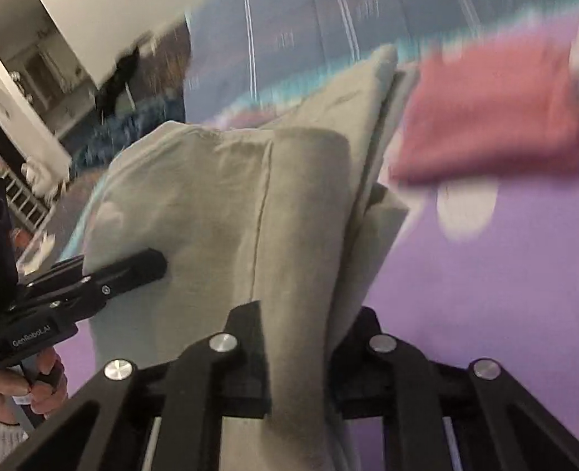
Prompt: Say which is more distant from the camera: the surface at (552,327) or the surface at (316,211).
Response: surface at (552,327)

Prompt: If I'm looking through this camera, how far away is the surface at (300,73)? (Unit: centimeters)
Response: 83.4

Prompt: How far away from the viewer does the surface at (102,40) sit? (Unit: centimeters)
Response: 143.9

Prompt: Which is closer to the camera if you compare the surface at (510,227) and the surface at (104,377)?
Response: surface at (104,377)

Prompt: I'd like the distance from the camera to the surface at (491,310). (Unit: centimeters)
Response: 18.4

